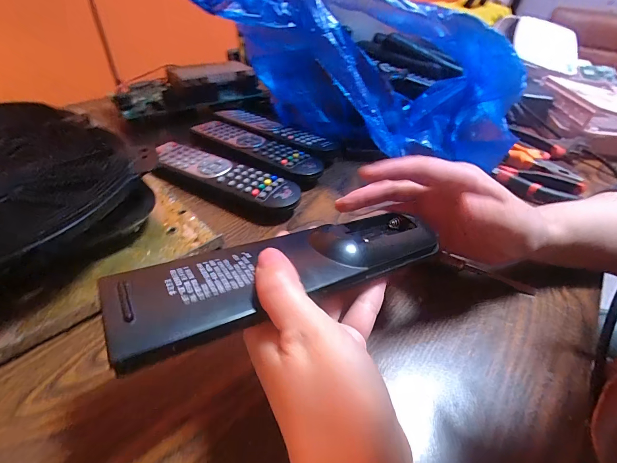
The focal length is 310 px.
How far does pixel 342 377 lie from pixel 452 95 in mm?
374

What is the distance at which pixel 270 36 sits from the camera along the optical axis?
337 mm

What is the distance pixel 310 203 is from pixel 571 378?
0.805 ft

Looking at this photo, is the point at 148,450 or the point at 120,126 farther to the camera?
the point at 120,126

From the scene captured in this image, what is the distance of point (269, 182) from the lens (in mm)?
309

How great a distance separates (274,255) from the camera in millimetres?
141

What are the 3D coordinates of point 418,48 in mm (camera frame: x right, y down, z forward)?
(162, -270, 456)

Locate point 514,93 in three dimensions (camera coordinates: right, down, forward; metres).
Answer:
(0.205, -0.138, 0.308)

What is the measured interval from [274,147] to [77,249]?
21.8cm

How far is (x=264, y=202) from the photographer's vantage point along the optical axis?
0.950 feet

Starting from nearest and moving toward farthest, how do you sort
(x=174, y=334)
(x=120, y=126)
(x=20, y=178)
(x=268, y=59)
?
(x=174, y=334), (x=20, y=178), (x=268, y=59), (x=120, y=126)

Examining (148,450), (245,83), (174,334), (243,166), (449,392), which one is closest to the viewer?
(174,334)

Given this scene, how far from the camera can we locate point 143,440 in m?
0.164

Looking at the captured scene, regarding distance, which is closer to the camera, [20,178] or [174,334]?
[174,334]

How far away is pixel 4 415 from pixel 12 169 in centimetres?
18.0

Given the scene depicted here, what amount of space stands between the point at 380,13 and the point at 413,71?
0.097 m

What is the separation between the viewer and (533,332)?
0.743 ft

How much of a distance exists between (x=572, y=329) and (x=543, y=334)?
0.024 m

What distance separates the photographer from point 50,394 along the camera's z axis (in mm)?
176

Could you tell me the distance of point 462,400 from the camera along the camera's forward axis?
0.627 ft

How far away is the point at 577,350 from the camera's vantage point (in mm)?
216

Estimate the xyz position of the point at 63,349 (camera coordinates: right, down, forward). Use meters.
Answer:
(-0.153, 0.074, 0.194)

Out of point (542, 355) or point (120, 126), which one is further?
point (120, 126)
